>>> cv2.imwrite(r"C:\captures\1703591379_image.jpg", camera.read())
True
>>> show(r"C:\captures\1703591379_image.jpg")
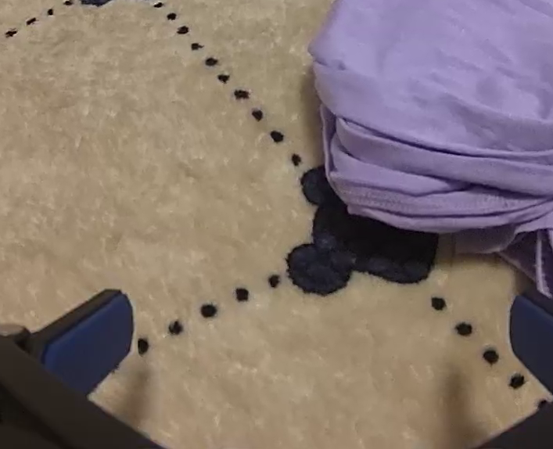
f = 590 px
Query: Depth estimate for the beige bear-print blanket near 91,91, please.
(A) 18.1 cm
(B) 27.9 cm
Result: (B) 27.9 cm
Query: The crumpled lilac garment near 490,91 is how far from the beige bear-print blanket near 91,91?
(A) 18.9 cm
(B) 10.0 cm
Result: (A) 18.9 cm
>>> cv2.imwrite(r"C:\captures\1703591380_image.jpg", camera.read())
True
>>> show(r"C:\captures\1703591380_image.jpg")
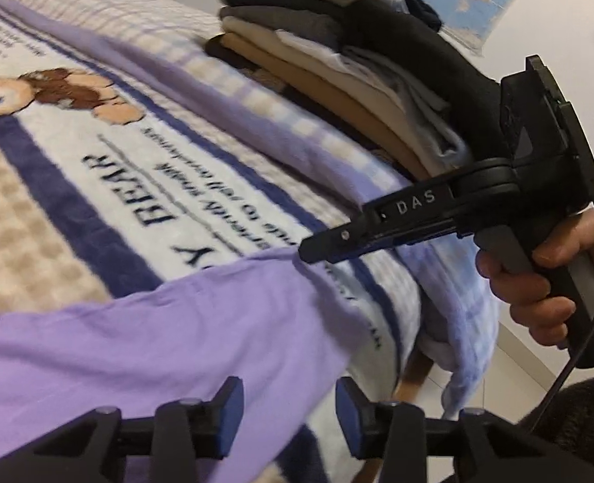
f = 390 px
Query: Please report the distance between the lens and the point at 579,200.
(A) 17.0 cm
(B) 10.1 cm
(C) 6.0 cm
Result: (A) 17.0 cm
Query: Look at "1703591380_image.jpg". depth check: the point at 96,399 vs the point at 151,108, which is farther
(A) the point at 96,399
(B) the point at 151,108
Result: (B) the point at 151,108
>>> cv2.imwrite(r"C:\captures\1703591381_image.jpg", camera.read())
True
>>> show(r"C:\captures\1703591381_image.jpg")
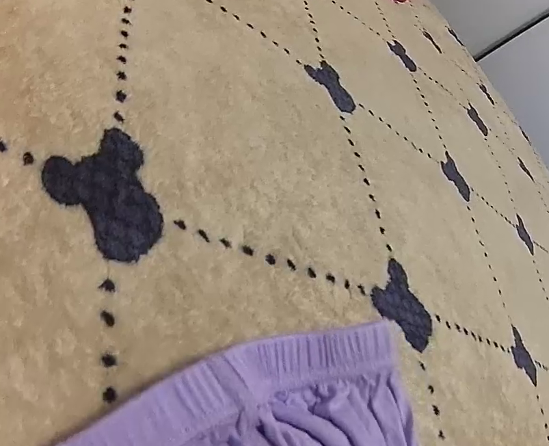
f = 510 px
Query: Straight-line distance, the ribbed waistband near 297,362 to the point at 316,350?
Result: 1.2 cm
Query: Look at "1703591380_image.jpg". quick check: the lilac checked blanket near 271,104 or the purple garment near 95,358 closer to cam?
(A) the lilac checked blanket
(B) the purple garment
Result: (B) the purple garment
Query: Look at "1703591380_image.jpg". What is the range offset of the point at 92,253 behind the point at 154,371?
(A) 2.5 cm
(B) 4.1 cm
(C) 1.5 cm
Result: (B) 4.1 cm
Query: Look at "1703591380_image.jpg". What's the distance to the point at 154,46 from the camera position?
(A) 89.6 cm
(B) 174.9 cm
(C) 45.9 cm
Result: (C) 45.9 cm
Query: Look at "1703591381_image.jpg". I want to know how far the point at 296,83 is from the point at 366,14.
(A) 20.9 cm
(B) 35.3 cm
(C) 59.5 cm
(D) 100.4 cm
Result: (B) 35.3 cm
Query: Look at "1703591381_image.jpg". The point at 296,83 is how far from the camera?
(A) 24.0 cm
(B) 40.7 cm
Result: (B) 40.7 cm
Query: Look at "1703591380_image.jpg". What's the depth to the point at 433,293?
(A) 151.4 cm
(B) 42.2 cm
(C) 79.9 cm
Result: (B) 42.2 cm
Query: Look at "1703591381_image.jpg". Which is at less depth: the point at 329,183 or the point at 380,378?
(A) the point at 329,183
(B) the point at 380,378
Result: (B) the point at 380,378
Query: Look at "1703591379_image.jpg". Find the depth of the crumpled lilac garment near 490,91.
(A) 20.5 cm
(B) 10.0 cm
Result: (A) 20.5 cm
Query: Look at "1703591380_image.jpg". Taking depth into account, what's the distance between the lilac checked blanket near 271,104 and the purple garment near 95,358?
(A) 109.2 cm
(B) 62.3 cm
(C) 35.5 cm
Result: (C) 35.5 cm
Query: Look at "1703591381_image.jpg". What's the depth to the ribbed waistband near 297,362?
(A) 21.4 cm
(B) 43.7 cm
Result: (A) 21.4 cm
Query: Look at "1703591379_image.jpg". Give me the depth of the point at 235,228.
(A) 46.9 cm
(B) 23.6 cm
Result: (B) 23.6 cm
